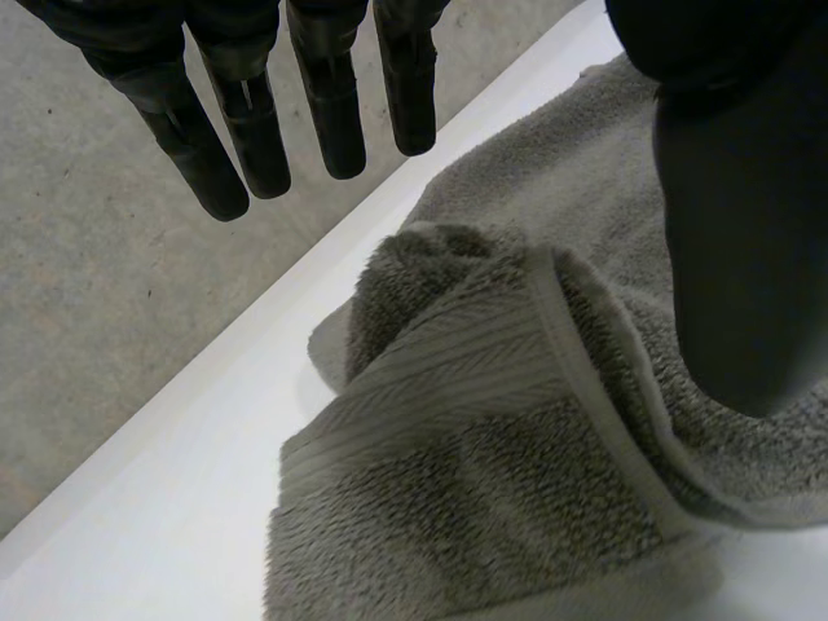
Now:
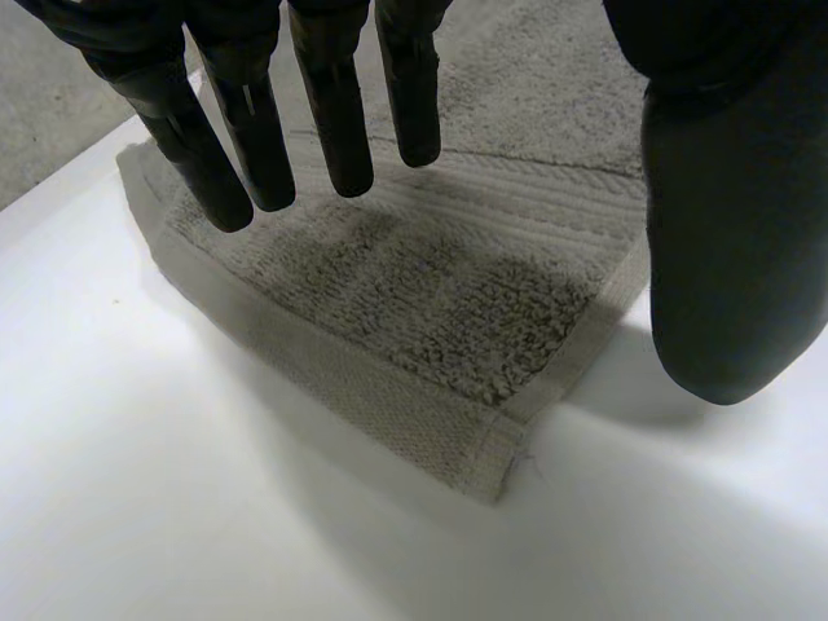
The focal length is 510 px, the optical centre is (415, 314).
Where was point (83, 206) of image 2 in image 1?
[222, 386]
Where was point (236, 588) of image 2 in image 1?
out of view
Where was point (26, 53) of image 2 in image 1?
[190, 267]
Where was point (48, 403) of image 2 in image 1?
[195, 556]
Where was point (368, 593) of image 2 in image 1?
out of view
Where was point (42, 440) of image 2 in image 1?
[190, 585]
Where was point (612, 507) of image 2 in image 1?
out of view
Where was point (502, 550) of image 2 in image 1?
out of view
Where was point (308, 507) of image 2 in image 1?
out of view
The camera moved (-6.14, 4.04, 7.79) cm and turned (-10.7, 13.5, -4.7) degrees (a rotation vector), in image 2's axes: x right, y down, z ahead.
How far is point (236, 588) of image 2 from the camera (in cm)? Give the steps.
Same point in image 1: out of view, so can't triangulate
Depth ≈ 12.0 cm
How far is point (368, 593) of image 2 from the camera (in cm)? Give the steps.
Same point in image 1: out of view, so can't triangulate
Depth ≈ 10.6 cm
